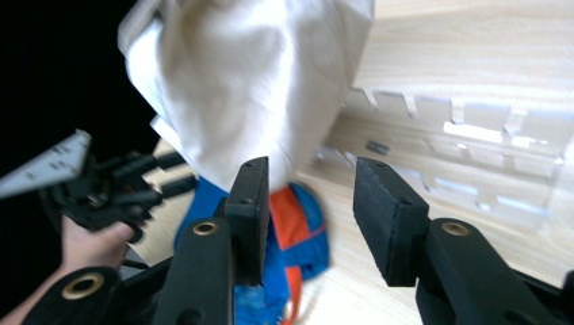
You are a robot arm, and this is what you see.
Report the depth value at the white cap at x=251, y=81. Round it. around 18 centimeters
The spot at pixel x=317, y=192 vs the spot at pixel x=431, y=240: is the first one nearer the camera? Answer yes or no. no
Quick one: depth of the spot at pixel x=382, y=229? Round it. around 8 centimeters
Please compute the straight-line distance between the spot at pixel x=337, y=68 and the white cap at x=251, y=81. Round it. around 6 centimeters
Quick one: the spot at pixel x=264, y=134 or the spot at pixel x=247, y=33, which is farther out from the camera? the spot at pixel x=264, y=134
